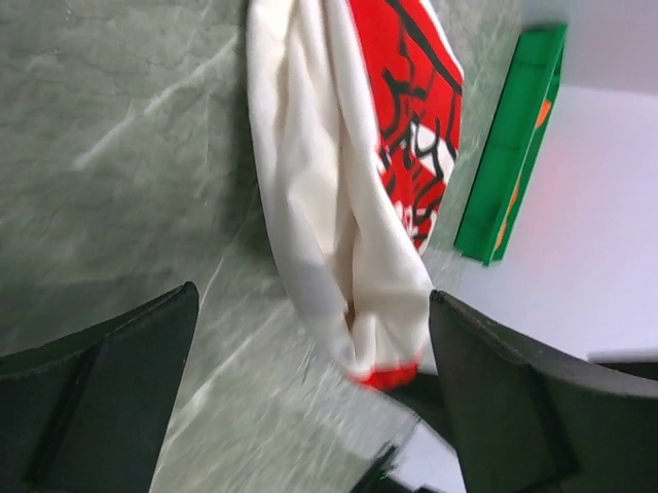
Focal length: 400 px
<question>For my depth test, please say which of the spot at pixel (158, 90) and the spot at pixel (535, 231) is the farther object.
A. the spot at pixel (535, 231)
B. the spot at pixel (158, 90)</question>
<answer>A</answer>
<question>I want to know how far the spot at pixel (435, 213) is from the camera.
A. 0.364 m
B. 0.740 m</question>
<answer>A</answer>
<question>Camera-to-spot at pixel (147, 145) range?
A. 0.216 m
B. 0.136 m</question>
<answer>B</answer>
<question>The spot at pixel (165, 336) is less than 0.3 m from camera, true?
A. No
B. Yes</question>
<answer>B</answer>
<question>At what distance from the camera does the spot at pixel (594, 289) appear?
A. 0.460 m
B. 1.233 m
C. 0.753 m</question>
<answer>C</answer>
